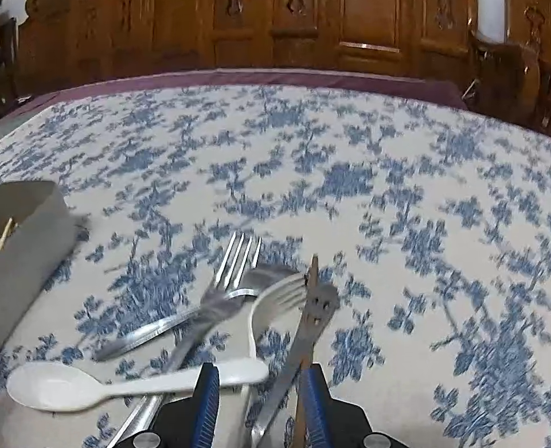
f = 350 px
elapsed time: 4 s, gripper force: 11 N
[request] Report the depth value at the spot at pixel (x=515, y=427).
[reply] 13.5cm
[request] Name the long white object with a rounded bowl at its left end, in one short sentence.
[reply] It is a white plastic spoon.
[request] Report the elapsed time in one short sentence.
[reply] The elapsed time is 4 s.
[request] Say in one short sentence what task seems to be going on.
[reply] The gripper seems to be picking up or sorting a pile of cutlery.
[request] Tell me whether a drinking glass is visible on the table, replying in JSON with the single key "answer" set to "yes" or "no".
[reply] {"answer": "no"}
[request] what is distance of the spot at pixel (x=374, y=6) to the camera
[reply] 97.5cm
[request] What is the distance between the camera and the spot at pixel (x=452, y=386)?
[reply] 16.1cm
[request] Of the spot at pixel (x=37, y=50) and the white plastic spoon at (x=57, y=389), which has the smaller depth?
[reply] the white plastic spoon at (x=57, y=389)
